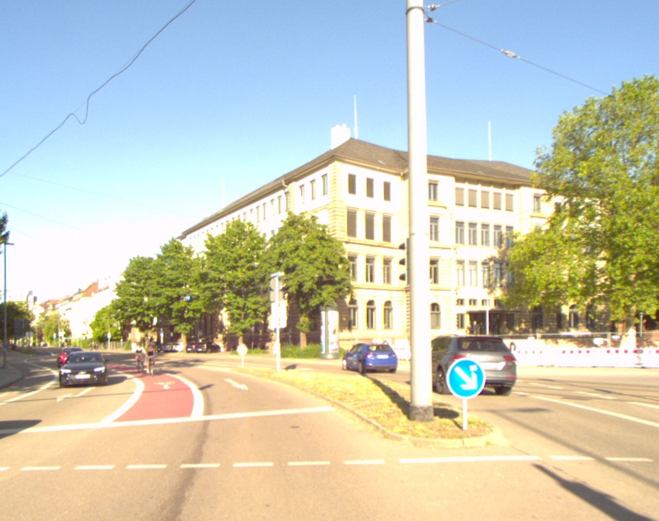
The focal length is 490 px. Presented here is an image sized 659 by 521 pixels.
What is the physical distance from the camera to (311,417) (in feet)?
33.3

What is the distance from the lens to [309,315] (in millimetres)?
42919

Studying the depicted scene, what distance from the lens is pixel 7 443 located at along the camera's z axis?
26.0 feet

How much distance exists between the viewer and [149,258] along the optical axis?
252 ft

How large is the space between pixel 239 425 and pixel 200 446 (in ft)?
5.80

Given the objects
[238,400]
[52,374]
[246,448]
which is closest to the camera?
[246,448]

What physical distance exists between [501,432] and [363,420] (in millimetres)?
2371

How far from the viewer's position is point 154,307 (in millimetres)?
74821

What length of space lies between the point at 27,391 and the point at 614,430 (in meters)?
19.1

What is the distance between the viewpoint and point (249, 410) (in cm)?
1142

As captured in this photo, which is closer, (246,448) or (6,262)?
(246,448)

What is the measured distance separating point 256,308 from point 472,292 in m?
24.1

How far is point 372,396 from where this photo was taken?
1236 cm

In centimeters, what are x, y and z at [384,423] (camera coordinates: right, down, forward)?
(92, 286, 842)

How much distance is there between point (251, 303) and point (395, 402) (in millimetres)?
41262

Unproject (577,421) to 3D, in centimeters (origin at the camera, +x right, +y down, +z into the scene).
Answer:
(479, 318, 983)

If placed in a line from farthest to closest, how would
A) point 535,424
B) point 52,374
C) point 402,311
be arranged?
1. point 402,311
2. point 52,374
3. point 535,424

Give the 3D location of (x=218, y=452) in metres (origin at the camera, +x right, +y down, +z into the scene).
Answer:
(-1.72, 2.93, 7.04)

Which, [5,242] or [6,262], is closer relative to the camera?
[5,242]

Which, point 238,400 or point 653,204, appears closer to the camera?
point 238,400

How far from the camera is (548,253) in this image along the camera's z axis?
41520 mm

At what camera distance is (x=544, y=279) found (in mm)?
40140

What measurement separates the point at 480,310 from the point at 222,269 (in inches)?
1091
